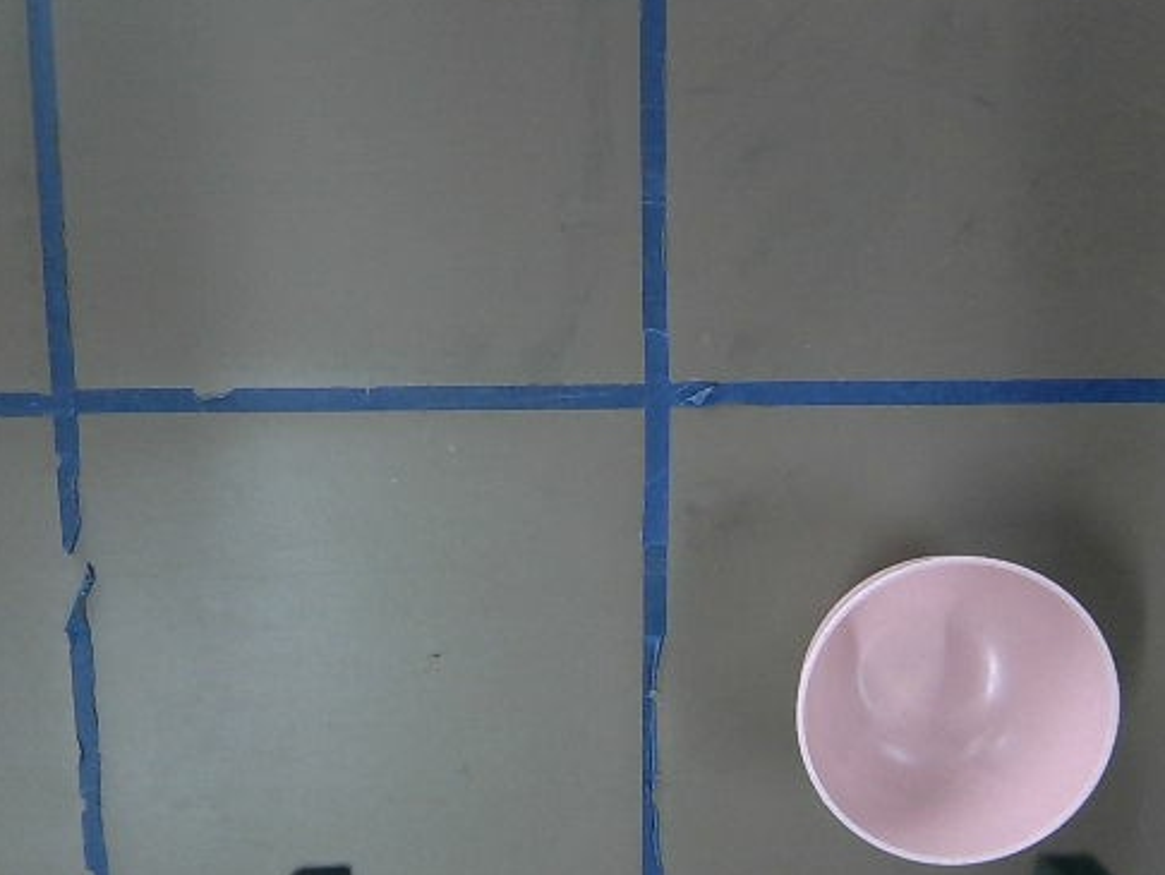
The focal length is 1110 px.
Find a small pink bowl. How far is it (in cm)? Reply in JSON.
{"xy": [960, 698], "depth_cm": 46.8}
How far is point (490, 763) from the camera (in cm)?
47.7
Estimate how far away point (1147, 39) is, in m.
0.431
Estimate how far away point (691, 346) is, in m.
0.451
